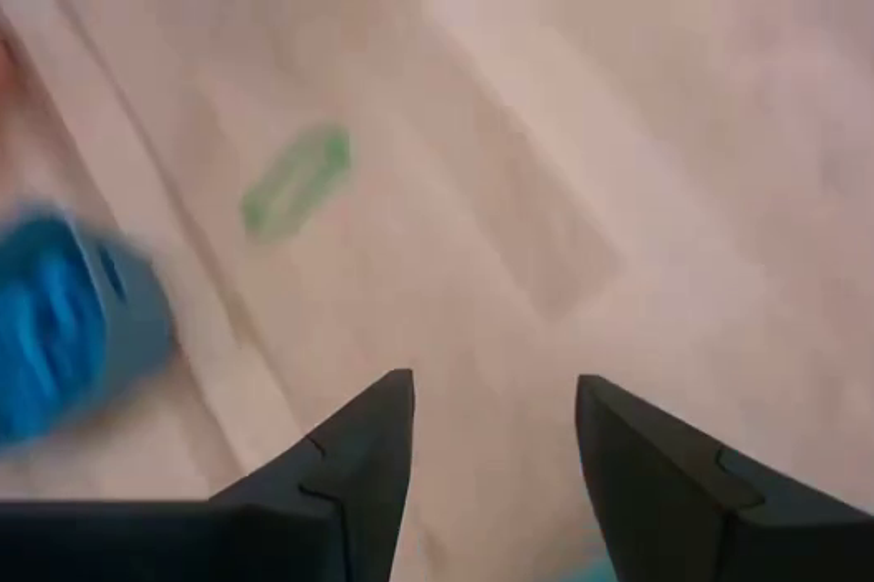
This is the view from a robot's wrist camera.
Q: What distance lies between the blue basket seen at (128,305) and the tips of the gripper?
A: about 251 mm
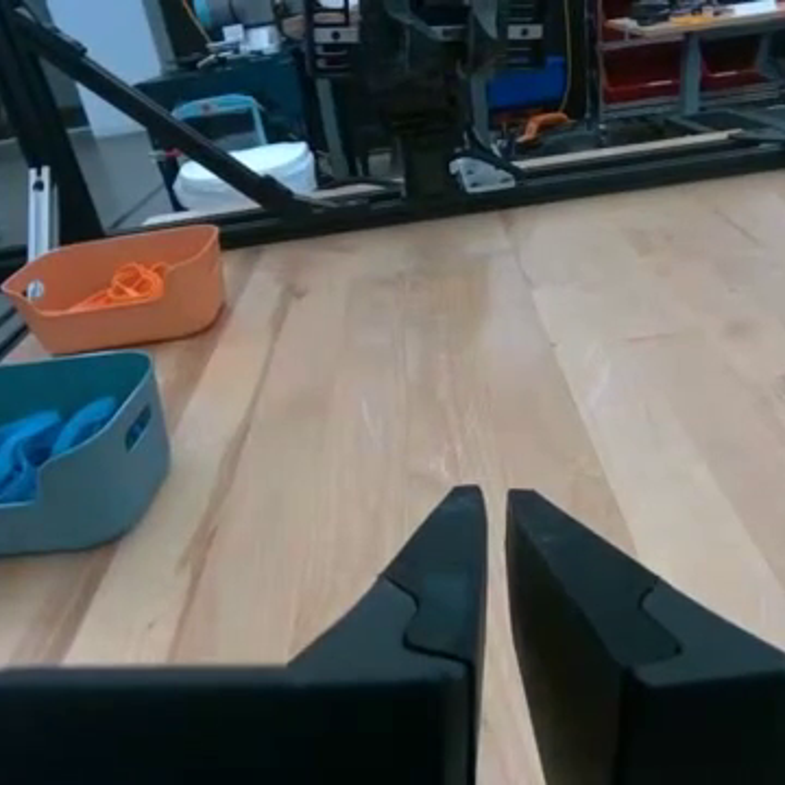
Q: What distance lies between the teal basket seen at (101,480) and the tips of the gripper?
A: about 264 mm
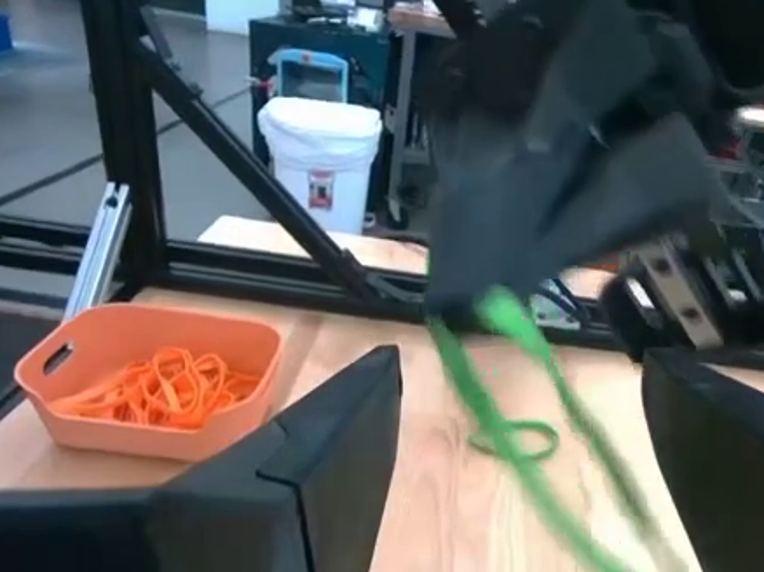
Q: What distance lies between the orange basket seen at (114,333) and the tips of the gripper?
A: about 420 mm
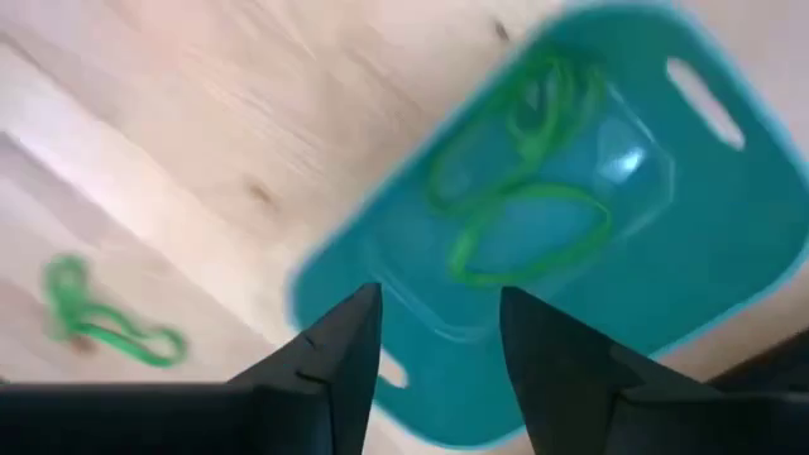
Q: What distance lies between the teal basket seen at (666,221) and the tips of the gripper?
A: about 110 mm
